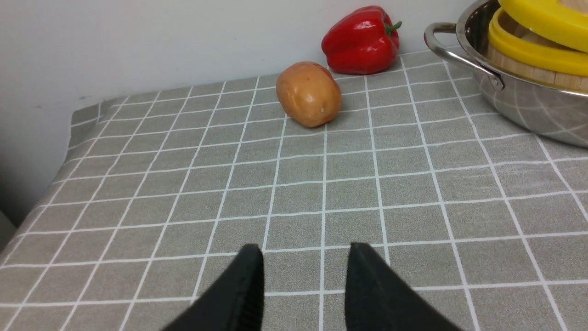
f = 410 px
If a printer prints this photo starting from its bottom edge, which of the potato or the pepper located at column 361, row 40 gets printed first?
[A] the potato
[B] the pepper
A
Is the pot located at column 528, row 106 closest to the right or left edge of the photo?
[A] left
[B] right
B
